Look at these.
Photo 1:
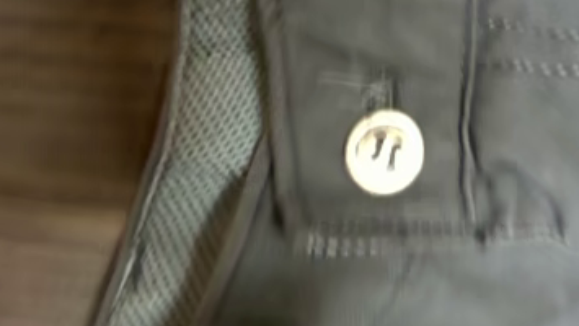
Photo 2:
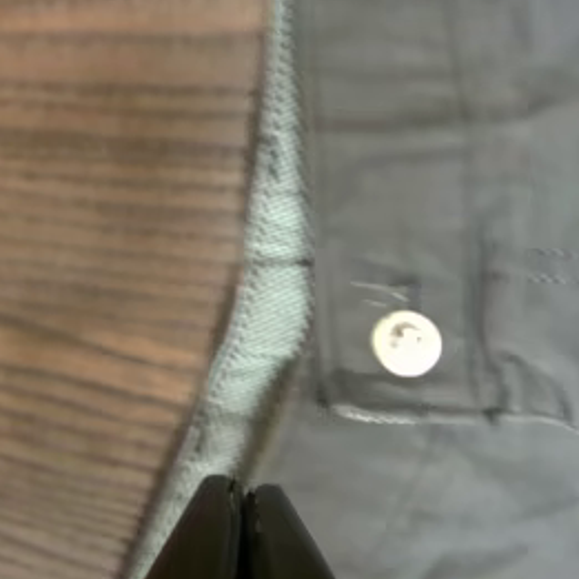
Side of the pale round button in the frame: right.
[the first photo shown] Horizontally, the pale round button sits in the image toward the right.
